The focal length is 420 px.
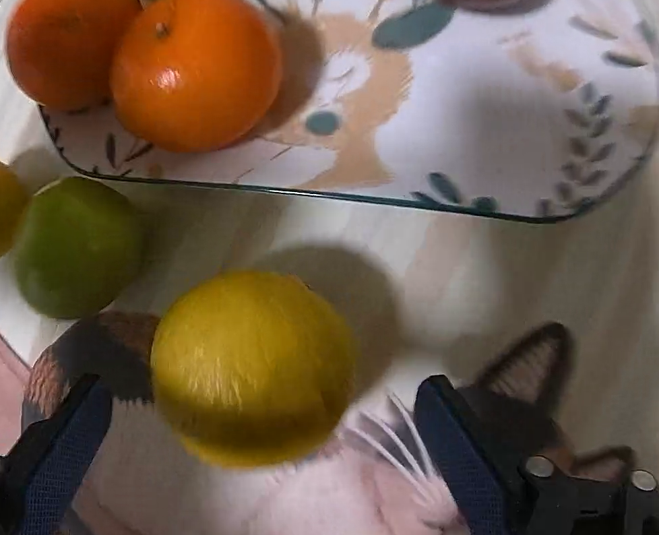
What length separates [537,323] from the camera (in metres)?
0.141

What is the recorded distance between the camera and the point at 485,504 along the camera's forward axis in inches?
2.91

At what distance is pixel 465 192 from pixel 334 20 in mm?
92

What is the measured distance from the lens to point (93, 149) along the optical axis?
0.151 metres

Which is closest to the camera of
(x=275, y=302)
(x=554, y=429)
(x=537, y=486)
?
(x=537, y=486)

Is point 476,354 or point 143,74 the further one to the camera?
point 476,354

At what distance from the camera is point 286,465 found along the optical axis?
15.2cm

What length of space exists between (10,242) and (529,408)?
0.806ft

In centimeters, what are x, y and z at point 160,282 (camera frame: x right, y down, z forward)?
(-7.1, 0.6, 16.5)

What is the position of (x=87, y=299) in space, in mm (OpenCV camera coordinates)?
(-89, 12, 136)

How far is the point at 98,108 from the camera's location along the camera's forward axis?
0.529ft

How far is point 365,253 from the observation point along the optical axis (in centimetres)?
15.2

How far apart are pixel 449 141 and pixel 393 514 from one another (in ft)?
0.466

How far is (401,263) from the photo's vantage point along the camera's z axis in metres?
0.150

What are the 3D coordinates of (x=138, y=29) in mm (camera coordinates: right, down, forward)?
(-61, -81, 112)

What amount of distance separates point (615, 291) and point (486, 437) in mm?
96

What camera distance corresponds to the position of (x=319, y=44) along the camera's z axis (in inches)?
5.99

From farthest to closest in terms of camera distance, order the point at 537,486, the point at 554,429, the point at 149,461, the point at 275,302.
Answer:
the point at 149,461
the point at 554,429
the point at 275,302
the point at 537,486

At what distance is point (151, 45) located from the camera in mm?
109

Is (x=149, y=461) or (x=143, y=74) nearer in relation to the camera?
(x=143, y=74)

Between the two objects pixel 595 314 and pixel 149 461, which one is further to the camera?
pixel 149 461

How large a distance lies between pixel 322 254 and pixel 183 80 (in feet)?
0.258

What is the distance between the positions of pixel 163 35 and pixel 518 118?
12.6 centimetres
